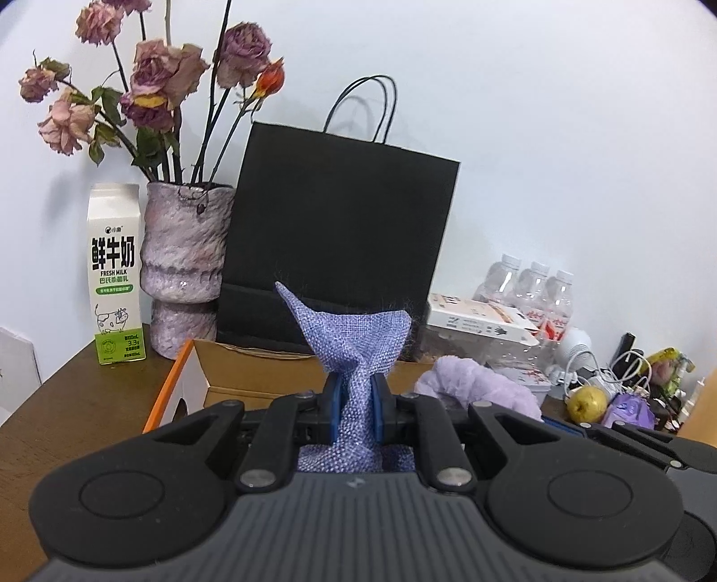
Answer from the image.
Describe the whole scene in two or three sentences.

A dark gripper is in the foreground, with a cluttered brown tabletop against a pale wall beyond it. On the table are a milk carton, a textured vase of dried-looking flowers, a large black paper bag and an open cardboard box. Clear bottles, a white cable and other small items are gathered on the right.

Between the surface at (472, 281) and the open cardboard box seen at (251, 372), which is nearer the lens?

Out of the open cardboard box seen at (251, 372) and the surface at (472, 281), closest to the camera is the open cardboard box seen at (251, 372).

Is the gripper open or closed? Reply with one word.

Closed

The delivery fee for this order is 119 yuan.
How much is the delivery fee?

The delivery fee is 119 yuan.

dist the surface at (540, 107) to the milk carton seen at (115, 273)?

The surface at (540, 107) and the milk carton seen at (115, 273) sit about 67.8 centimetres from each other.

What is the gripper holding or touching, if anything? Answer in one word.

Cloth

